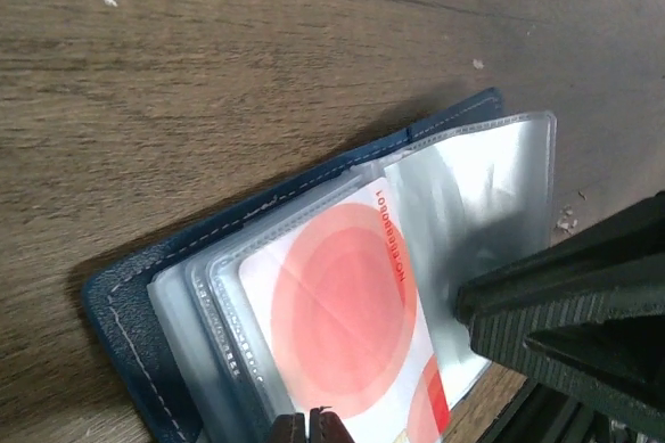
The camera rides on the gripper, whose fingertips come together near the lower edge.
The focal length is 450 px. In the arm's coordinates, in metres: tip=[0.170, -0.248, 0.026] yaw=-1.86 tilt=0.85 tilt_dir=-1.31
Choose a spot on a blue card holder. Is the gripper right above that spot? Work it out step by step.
Blue card holder: pixel (120, 310)
Going straight down, the gripper lands at: (252, 417)
Gap right in the image ≈ -0.033 m
Gap up in the image ≈ 0.029 m
Image right, in the arm's axes = (cos(yaw), sin(yaw)) = (cos(-1.86), sin(-1.86)) = (-0.285, -0.958)
Image up, in the arm's axes = (-sin(yaw), cos(yaw)) = (0.958, -0.285)
Move = gap right × image right + gap up × image up = -0.033 × (-0.285, -0.958) + 0.029 × (0.958, -0.285) = (0.037, 0.023) m
Target = tip + move = (0.170, -0.248) + (0.037, 0.023) = (0.207, -0.225) m
Length of the move = √(0.037² + 0.023²) = 0.044 m
Lined up (within 0.02 m)? 0.044 ≥ 0.02, so no
